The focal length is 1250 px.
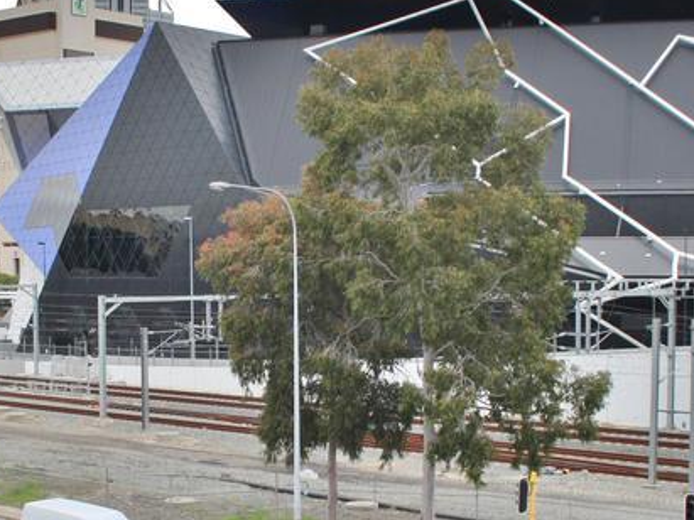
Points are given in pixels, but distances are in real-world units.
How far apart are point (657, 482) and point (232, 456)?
16.9 meters

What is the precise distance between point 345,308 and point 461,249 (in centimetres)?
439

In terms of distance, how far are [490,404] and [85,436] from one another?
3126cm

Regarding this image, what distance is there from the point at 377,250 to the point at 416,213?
56.4 inches

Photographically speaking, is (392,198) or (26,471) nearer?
(392,198)

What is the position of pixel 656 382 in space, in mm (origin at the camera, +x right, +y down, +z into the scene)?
(10946, 4389, 45355)

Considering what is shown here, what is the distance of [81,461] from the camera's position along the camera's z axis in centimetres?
4890

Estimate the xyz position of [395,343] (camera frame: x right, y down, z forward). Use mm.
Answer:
(1205, 2082, 31238)

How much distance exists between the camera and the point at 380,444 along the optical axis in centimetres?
3362

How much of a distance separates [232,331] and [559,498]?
14.6 metres

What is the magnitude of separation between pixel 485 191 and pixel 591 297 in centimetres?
2852

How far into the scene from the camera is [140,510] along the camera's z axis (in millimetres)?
37874

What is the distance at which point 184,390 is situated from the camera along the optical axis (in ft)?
240

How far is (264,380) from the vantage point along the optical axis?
33.6 meters

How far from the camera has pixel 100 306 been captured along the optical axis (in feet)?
218

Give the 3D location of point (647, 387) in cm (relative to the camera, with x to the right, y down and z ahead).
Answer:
(1356, 582, 5771)

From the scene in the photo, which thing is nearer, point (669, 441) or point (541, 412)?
point (541, 412)

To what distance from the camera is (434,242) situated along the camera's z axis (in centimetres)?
2960

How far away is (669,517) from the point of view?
126 feet

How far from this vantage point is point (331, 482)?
33957 millimetres
